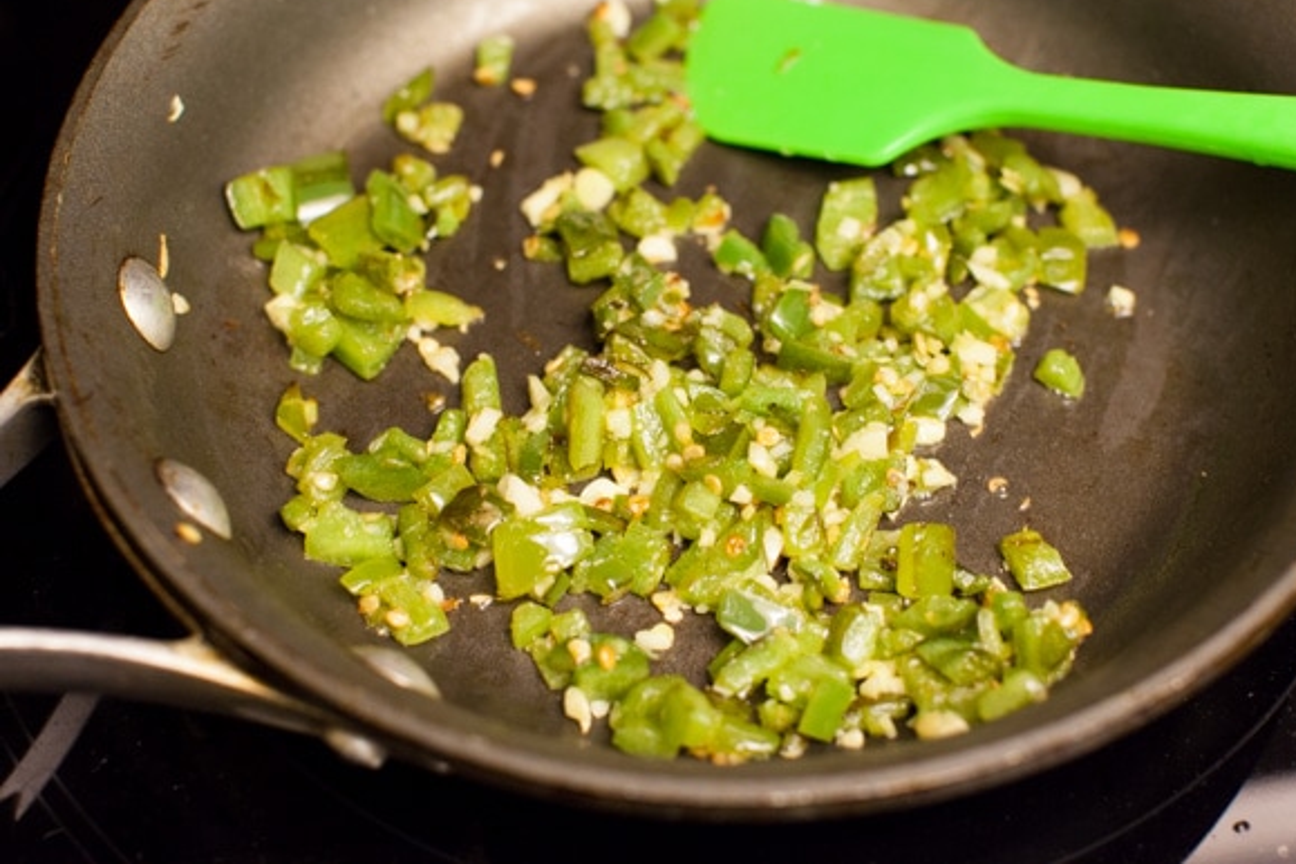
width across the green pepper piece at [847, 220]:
1.1 cm
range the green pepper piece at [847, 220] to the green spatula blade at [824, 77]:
3.0 cm
